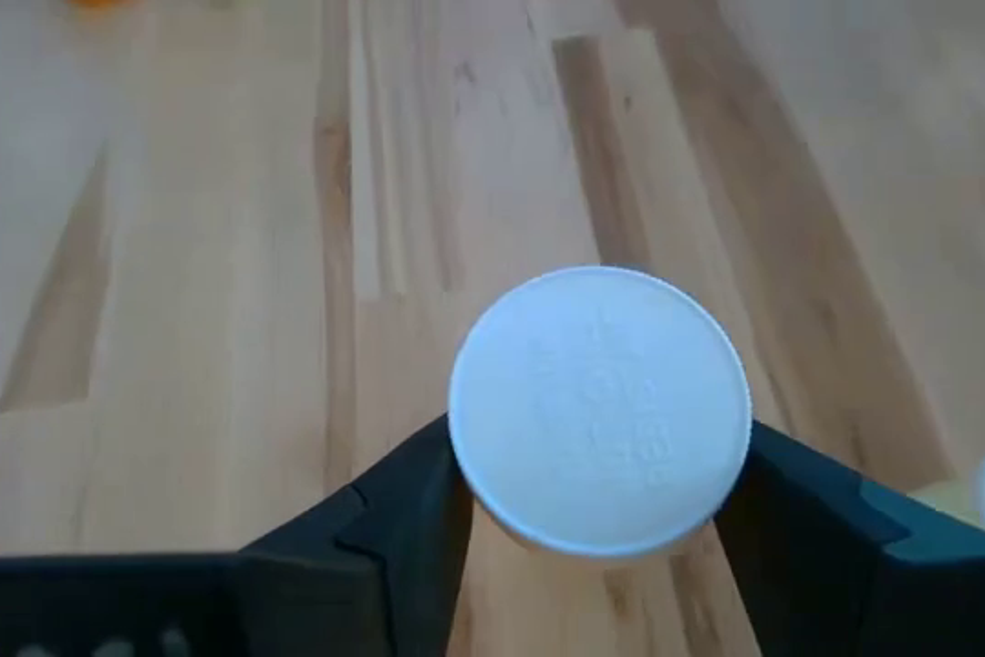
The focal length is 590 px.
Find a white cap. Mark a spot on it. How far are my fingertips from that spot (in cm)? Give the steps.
Where the fingertips would meet: at (597, 430), depth ~ 10.9 cm
White cap: at (602, 393), depth ~ 8.3 cm
Ahead = object depth - fingertip depth = 8.3 - 10.9 = -2.6 cm
Right of the fingertips ~ -0.2 cm
Down from the fingertips ~ -1.0 cm
Straight-line distance = sqrt(ahead**2 + right**2 + down**2) = sqrt((-2.6)**2 + (-0.2)**2 + (-1.0)**2) = 2.8 cm
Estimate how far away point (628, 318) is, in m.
0.088
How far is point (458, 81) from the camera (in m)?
0.248
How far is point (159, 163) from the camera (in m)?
0.240
